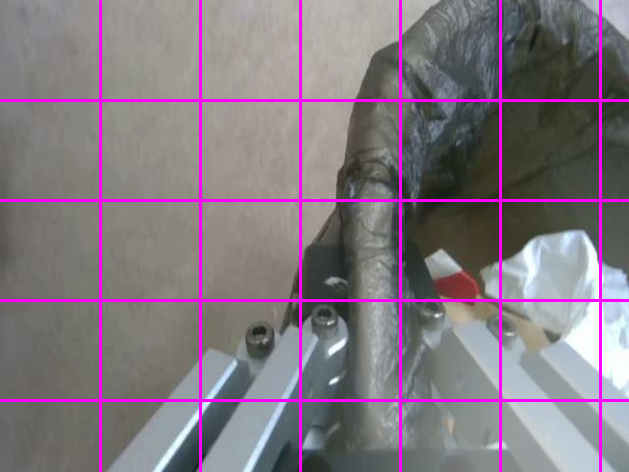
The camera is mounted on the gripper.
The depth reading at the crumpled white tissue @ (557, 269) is 21 centimeters.
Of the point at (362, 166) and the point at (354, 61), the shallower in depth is the point at (362, 166).
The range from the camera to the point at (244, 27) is 51 centimeters.
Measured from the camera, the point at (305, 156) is 45 centimeters away.
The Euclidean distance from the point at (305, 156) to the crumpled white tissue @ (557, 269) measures 31 centimeters.
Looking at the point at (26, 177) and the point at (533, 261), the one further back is the point at (26, 177).
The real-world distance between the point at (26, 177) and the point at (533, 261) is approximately 50 centimeters.
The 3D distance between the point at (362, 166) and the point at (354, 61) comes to 46 centimeters.
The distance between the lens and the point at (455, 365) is 9 centimeters.
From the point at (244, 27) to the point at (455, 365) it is 52 centimeters.
